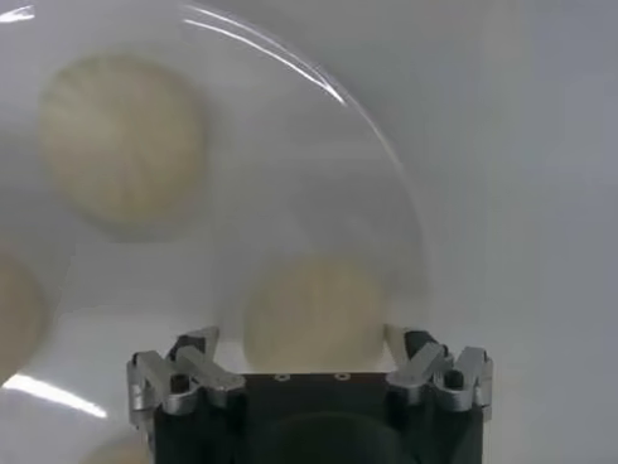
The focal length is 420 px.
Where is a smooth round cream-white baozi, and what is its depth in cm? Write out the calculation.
Pixel: (121, 125)
Edges: (118, 55), (125, 225)
Size in the image = √((125 − 118)² + (225 − 55)²) = 170 px
True size ≈ 8.5 cm
Depth = focal length × true size / size in the image = 420 × 8.5 / 170 = 21.0 cm
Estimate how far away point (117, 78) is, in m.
0.206
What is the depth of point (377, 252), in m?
0.242
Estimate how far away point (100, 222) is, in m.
0.215
